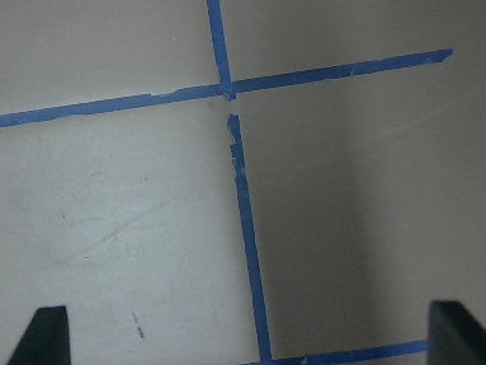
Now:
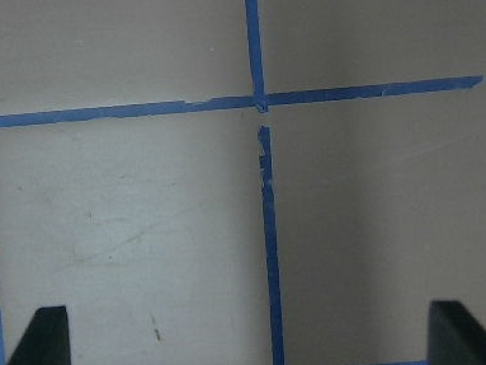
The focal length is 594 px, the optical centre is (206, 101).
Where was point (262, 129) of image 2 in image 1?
[231, 117]
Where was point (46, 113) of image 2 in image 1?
[11, 116]
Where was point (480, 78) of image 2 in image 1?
[450, 51]
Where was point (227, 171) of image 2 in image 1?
[199, 162]
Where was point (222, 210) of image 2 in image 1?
[197, 202]
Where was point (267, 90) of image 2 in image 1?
[233, 78]
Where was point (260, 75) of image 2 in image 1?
[225, 63]
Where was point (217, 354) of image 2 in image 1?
[202, 348]
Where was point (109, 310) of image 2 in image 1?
[90, 311]
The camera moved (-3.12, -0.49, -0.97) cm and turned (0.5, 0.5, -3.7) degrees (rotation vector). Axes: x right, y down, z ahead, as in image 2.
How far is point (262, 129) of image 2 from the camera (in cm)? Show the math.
In image 1: (231, 117)
Lens distortion: small
Without the rotation = (231, 117) rotated by (-0.5, -0.5, 3.7) degrees = (225, 124)
Disparity in x = 225 - 262 = -37 px
Pixels from centre = 225 - 206 = 19 px
Depth = (focal length * move right - pixels from centre * move ahead) / disparity = (594 * (-3.12) - 19 * (-0.97)) / (-37) = (-1853.28 - (-18.43)) / (-37) = -1834.85 / (-37) = 49.6 cm
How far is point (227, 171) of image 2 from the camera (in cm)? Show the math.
In image 1: (199, 162)
Lens distortion: small
Without the rotation = (199, 162) rotated by (-0.5, -0.5, 3.7) degrees = (190, 167)
Disparity in x = 190 - 227 = -37 px
Pixels from centre = 190 - 206 = -16 px
Depth = (focal length * move right - pixels from centre * move ahead) / disparity = (594 * (-3.12) - (-16) * (-0.97)) / (-37) = (-1853.28 - 15.52) / (-37) = -1868.8 / (-37) = 50.5 cm
